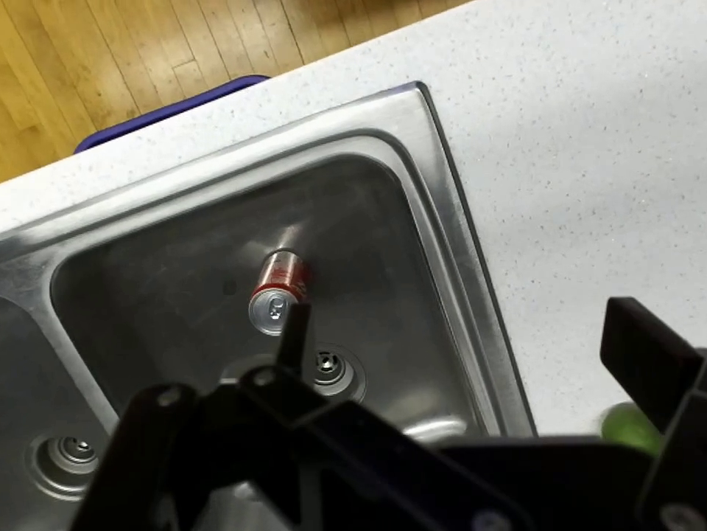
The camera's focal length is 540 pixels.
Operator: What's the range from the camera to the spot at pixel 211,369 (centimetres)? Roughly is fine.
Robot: About 68 centimetres.
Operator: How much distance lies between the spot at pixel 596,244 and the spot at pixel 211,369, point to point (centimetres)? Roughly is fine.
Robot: Around 47 centimetres.
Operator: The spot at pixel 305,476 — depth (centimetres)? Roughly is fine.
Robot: That's 10 centimetres.
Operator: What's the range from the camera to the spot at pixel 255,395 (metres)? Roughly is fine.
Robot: It's roughly 0.11 metres from the lens.
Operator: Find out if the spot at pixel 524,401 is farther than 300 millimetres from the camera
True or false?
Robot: true
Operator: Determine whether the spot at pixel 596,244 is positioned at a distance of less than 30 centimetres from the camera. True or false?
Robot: false
